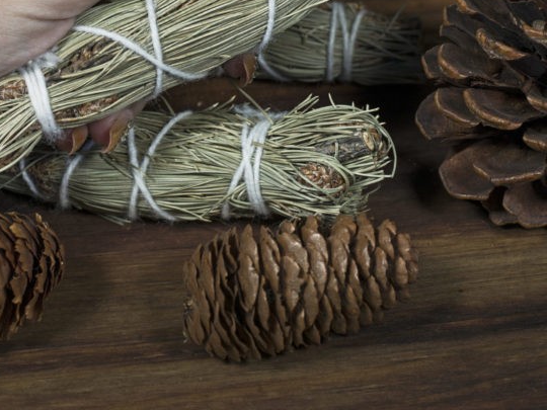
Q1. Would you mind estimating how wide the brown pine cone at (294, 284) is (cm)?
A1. 3.5 centimetres

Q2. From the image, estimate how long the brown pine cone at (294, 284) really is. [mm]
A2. 70 millimetres

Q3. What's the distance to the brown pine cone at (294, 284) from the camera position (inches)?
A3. 21.2 inches

